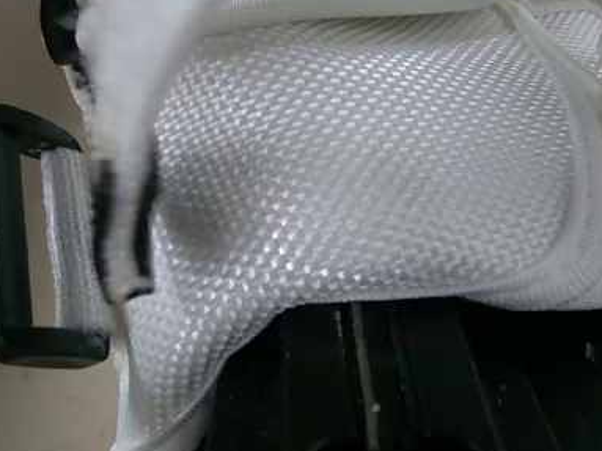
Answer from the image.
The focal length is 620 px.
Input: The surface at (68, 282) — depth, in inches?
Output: Close to 3 inches.
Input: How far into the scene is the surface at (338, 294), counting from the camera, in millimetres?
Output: About 61 millimetres from the camera.
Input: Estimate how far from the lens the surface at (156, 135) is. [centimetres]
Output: The depth is 7 centimetres.
